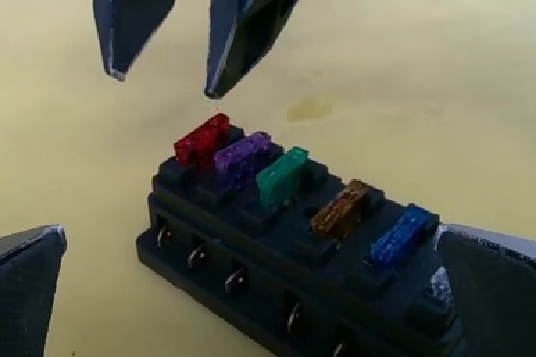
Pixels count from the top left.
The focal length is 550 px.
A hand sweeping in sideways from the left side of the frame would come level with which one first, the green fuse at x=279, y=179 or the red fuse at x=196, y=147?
the red fuse

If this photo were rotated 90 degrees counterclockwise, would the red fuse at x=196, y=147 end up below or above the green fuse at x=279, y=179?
below

